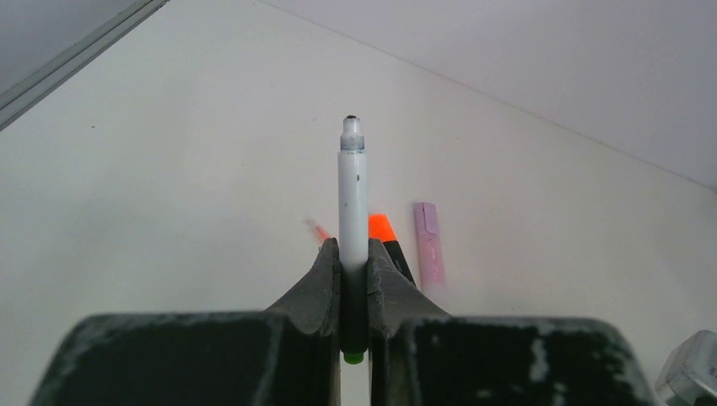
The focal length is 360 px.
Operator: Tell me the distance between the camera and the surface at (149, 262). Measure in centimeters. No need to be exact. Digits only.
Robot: 27
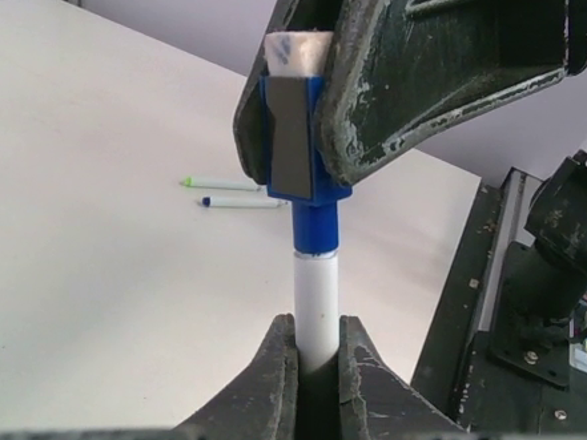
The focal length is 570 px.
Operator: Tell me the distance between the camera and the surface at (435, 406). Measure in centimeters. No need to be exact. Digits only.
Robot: 42
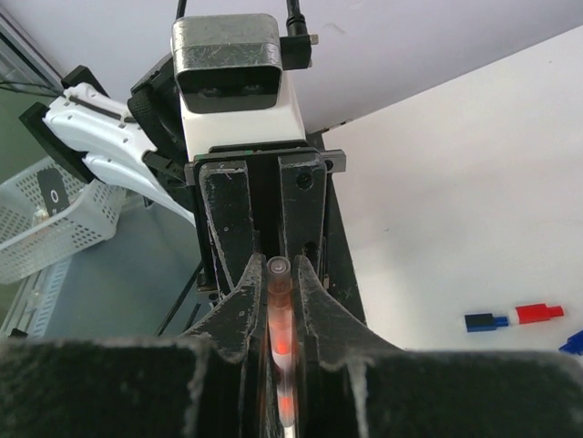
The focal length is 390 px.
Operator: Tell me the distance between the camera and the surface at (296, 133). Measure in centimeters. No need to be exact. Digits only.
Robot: 19
